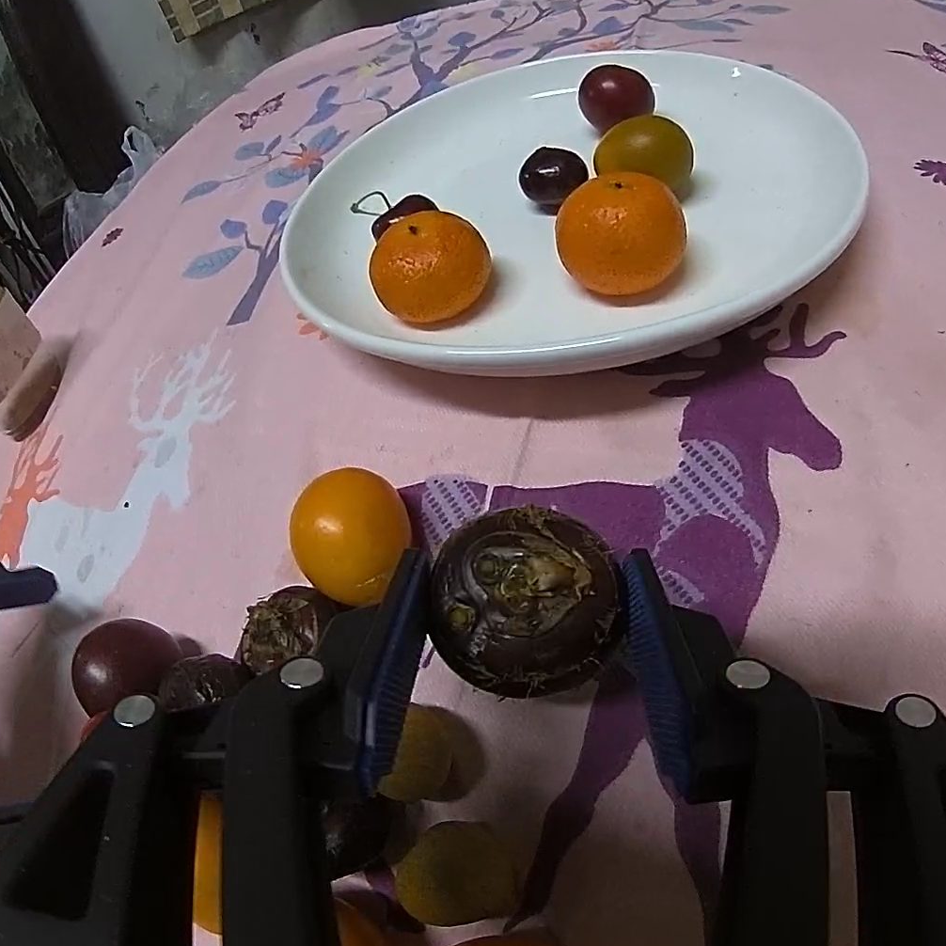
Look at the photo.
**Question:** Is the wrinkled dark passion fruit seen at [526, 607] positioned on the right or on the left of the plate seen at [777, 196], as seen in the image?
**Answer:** left

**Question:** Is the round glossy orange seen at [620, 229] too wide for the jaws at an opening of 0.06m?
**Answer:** no

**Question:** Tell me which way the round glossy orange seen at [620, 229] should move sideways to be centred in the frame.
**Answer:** left

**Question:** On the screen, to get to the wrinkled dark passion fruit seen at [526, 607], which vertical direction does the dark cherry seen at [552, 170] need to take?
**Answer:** down

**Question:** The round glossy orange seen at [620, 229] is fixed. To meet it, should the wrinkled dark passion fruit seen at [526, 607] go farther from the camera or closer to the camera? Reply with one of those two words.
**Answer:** farther

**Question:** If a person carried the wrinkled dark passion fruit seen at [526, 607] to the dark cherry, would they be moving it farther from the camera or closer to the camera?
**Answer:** farther

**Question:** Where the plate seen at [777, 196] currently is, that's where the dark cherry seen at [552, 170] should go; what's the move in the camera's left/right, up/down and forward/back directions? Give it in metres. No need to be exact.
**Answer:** right: 0.09m; down: 0.01m; back: 0.01m

